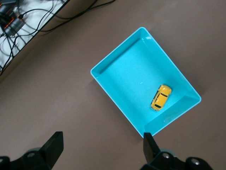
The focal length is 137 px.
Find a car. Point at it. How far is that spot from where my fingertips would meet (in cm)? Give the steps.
Where the fingertips would meet: pixel (104, 135), depth ≈ 16.4 cm
Car: pixel (160, 97), depth ≈ 53.0 cm
Forward = object depth - fingertip depth = 53.0 - 16.4 = 36.6 cm
Right of the fingertips ≈ 19.3 cm
Down from the fingertips ≈ -1.5 cm
Straight-line distance = sqrt(forward^2 + right^2 + down^2) = sqrt(36.6^2 + 19.3^2 + (-1.5)^2) = 41.4 cm
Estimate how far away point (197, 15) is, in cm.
52.4
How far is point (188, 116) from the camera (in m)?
0.56
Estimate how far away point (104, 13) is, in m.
0.56
